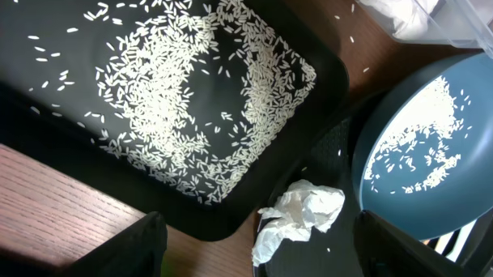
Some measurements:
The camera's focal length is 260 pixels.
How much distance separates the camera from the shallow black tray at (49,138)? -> The shallow black tray at (49,138) sits 0.195 metres from the camera.
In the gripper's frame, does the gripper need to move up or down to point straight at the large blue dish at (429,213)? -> In the tool frame, the vertical direction toward the large blue dish at (429,213) is down.
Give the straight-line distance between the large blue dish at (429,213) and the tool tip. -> The straight-line distance between the gripper tips and the large blue dish is 0.290 metres.
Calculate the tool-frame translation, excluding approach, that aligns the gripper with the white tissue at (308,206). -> The alignment correction needed for the white tissue at (308,206) in the tool frame is 0.044 metres to the right and 0.094 metres down.
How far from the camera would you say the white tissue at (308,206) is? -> Seen from the camera, the white tissue at (308,206) lies at a depth of 0.240 metres.
